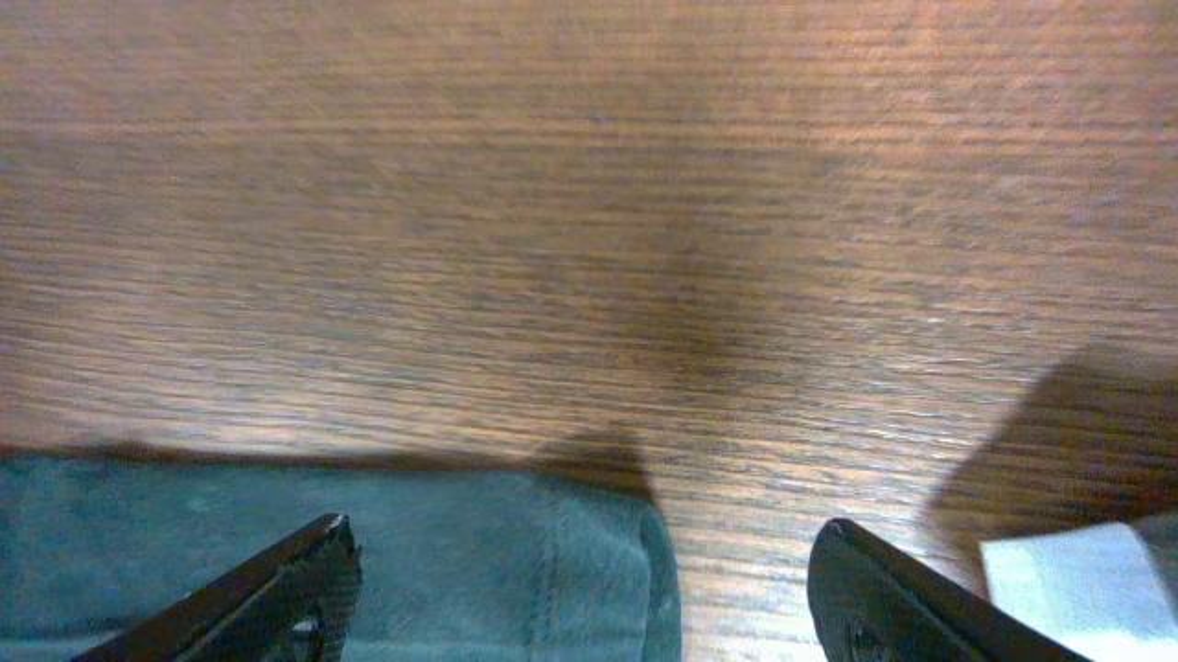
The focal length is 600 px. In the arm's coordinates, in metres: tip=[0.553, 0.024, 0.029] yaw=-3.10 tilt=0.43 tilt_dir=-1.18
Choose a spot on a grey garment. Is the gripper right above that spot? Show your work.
Grey garment: pixel (518, 561)
Spot straight below the gripper: (607, 488)
Error right in the picture ≈ -0.020 m
Error up in the picture ≈ -0.016 m
Picture right, in the arm's axes = (cos(yaw), sin(yaw)) = (cos(-3.10), sin(-3.10)) = (-0.999, -0.042)
Picture up, in the arm's axes = (-sin(yaw), cos(yaw)) = (0.042, -0.999)
Move = error right × picture right + error up × picture up = -0.020 × (-0.999, -0.042) + (-0.016) × (0.042, -0.999) = (0.019, 0.017) m
New position = tip + move = (0.553, 0.024) + (0.019, 0.017) = (0.572, 0.041) m
Length of the move = √(0.019² + 0.017²) = 0.025 m
Lined up (within 0.02 m)? 0.025 ≥ 0.02, so no
